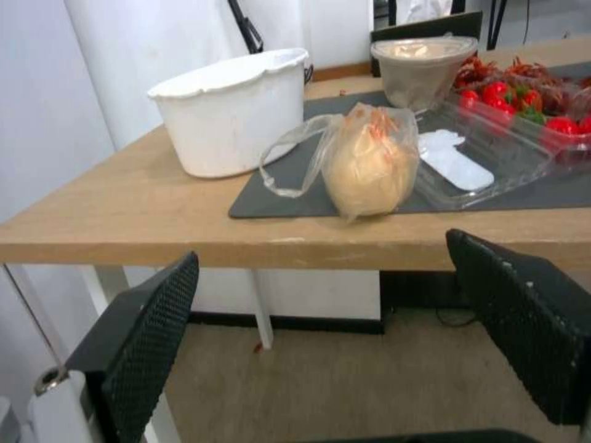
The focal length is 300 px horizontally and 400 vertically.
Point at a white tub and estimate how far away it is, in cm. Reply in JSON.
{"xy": [225, 109], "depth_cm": 34.9}
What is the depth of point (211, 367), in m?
1.09
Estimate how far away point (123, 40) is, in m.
0.95
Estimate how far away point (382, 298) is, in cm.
117.5
